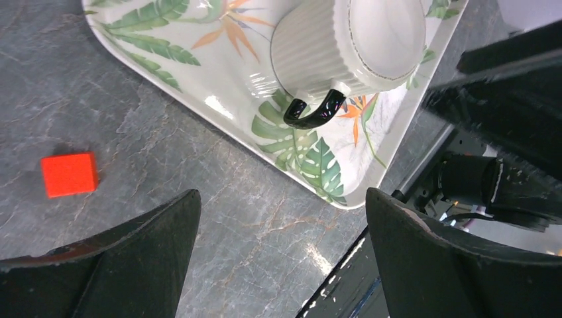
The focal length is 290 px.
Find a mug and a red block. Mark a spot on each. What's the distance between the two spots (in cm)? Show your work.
Mug: at (348, 43), depth ~ 18.1 cm
Red block: at (69, 169), depth ~ 17.7 cm
Offset in the image plane ~ 19.2 cm
Depth offset = 18.1 - 17.7 = 0.4 cm
Distance = sqrt(offset in the image plane**2 + depth offset**2) = sqrt(19.2**2 + 0.4**2) = 19.2 cm
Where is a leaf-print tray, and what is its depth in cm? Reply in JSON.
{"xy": [192, 43], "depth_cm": 22.5}
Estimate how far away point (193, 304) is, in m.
0.25
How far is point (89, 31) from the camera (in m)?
0.20
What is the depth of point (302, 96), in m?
0.25
